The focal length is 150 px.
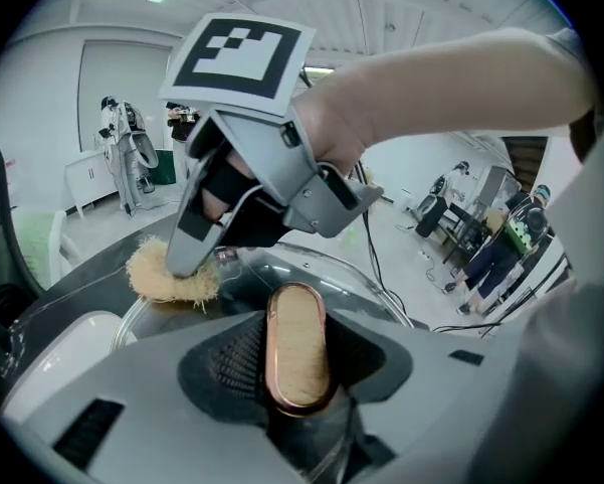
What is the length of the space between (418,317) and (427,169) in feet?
13.17

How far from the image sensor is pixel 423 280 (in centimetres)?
153.2

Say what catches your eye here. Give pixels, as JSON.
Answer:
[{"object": "scrubber", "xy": [167, 279]}]

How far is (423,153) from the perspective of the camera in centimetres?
301.5

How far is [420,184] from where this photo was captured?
3364 mm

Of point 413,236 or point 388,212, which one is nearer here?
point 413,236

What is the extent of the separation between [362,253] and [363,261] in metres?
0.14

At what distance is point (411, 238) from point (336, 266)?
2821 millimetres

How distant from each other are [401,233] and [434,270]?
84.6 centimetres

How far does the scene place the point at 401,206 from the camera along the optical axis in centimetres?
361.6

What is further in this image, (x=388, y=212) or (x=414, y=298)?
(x=388, y=212)

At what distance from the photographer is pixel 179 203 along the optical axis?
1.59 m

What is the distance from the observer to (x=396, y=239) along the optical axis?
7.072ft

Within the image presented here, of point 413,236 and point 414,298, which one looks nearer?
point 414,298

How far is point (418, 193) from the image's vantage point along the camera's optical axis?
3.47 meters

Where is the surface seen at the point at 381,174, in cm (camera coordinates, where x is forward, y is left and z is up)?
(363.8, -216.2, 180.4)

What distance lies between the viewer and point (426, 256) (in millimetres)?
2005

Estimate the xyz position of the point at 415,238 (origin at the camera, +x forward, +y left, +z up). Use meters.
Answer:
(2.388, -2.047, 0.042)
